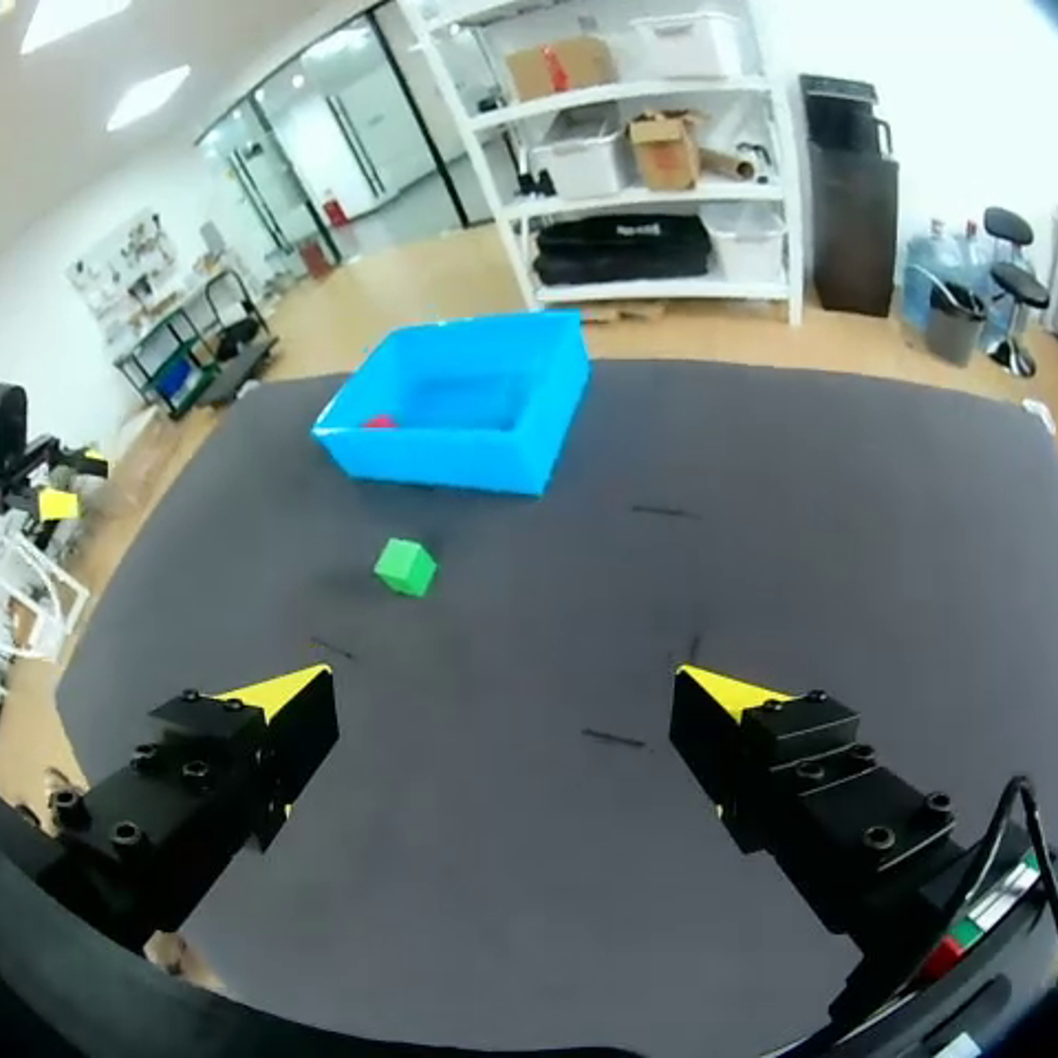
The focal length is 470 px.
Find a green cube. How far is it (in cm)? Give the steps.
Position in the image: (404, 567)
Edge pixels: (381, 554), (430, 578)
Span in the image = sqrt((430 - 381)**2 + (578 - 554)**2) = 55 px
Real span ~ 4.2 cm
Depth = focal length * real span / span in the image = 470 * 4.2 / 55 = 35.9 cm
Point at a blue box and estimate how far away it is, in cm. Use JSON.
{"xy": [472, 397], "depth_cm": 47.9}
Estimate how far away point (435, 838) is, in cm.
23.1
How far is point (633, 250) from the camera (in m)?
1.561
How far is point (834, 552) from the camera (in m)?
0.261
